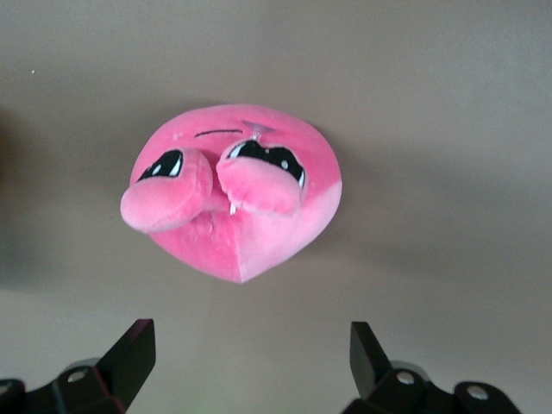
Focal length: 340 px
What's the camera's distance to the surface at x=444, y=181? 35.8 cm
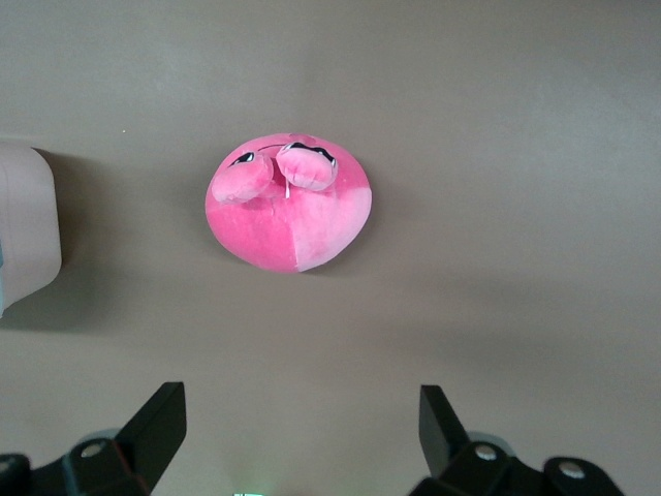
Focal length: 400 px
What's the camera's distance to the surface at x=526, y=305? 55.1 cm
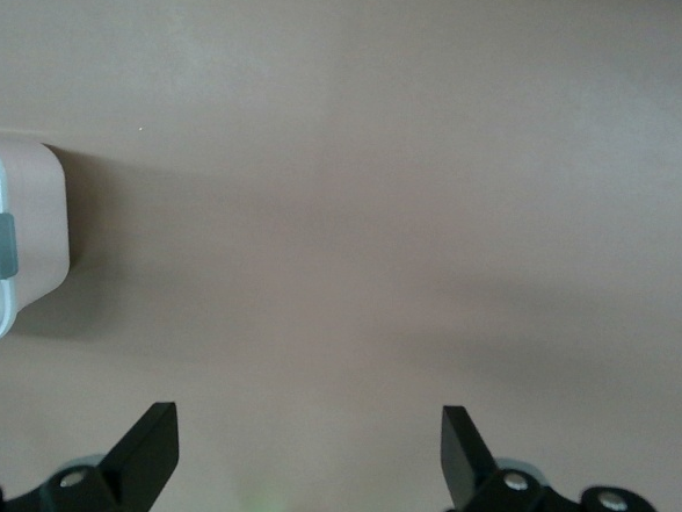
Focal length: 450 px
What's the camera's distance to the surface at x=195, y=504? 67.6 cm
